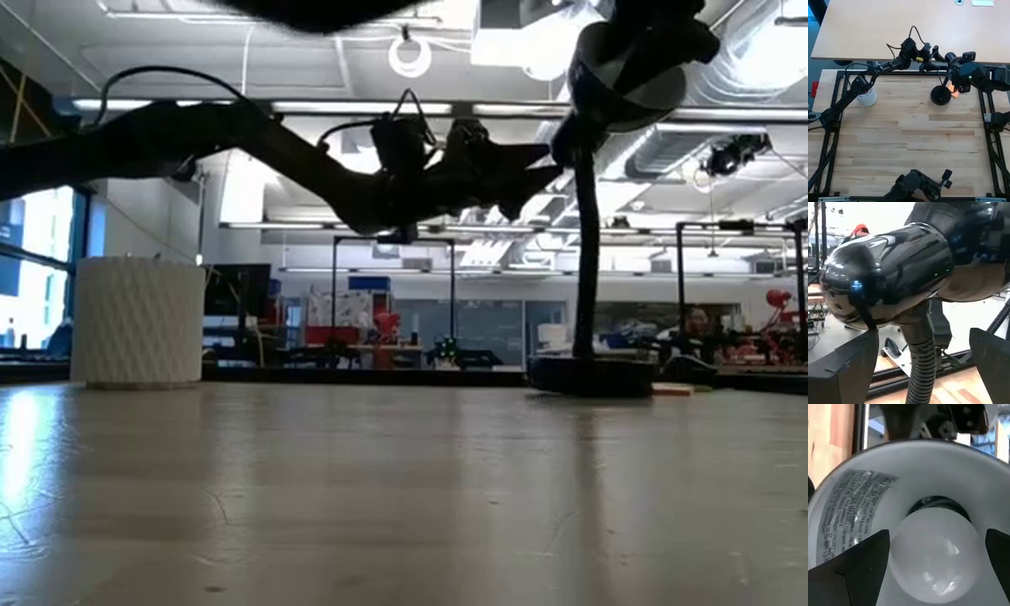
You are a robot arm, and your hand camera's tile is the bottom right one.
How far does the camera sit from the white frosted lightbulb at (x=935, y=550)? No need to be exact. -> around 4 in
